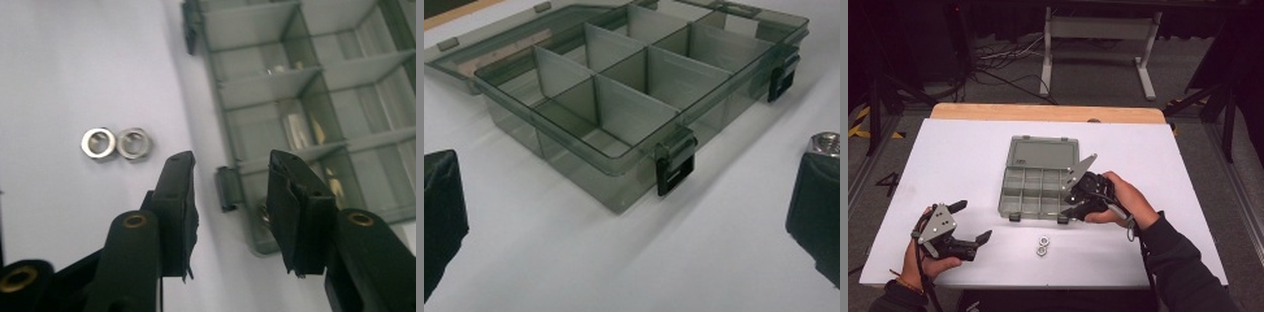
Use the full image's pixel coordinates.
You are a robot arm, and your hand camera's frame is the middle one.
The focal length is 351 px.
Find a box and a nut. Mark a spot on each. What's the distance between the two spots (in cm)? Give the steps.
Box: pixel (616, 158), depth: about 15.4 cm
Nut: pixel (834, 143), depth: about 20.2 cm
Gap across the image: about 12.9 cm
Depth gap = 20.2 - 15.4 = 4.8 cm
Total distance = sqrt(gap across the image^2 + depth gap^2) = sqrt(12.9^2 + 4.8^2) = 13.8 cm
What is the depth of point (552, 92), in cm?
25.4
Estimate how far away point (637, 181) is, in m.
0.179
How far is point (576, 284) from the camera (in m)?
0.157
